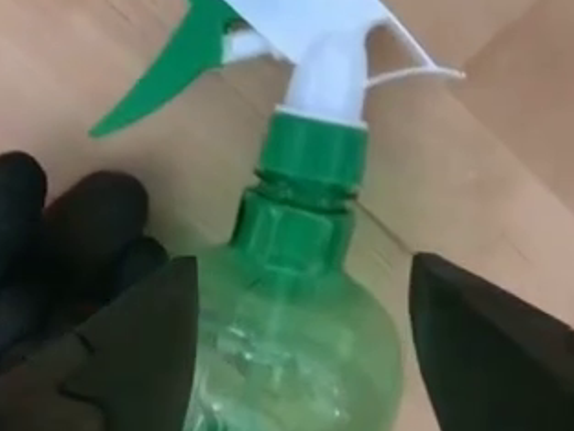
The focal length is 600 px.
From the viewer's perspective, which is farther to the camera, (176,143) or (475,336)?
(176,143)

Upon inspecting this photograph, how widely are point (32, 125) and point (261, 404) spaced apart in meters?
0.134

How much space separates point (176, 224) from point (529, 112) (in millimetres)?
126

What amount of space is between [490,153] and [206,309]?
99 mm

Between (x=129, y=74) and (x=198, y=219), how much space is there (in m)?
0.058

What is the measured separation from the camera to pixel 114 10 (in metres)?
0.188

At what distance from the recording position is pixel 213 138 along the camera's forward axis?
20.3 cm

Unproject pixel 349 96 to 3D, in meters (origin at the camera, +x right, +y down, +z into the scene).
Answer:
(0.017, -0.033, 0.162)

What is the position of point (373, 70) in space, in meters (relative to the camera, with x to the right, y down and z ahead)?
(0.026, -0.044, 0.181)

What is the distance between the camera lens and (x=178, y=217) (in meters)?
0.221

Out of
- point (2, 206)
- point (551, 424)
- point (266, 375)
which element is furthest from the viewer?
point (2, 206)

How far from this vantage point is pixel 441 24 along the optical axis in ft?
0.561

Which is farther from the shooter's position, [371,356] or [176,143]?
[176,143]

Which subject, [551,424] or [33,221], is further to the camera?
[33,221]

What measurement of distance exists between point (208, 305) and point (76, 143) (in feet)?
0.305

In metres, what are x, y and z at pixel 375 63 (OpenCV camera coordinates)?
(0.026, -0.046, 0.180)

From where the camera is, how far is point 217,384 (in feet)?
0.513

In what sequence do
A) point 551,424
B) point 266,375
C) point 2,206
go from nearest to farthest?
point 551,424 → point 266,375 → point 2,206

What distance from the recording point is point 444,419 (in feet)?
0.312

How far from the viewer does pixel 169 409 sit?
3.29 inches

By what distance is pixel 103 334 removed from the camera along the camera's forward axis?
0.072 m

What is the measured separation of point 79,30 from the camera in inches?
7.61
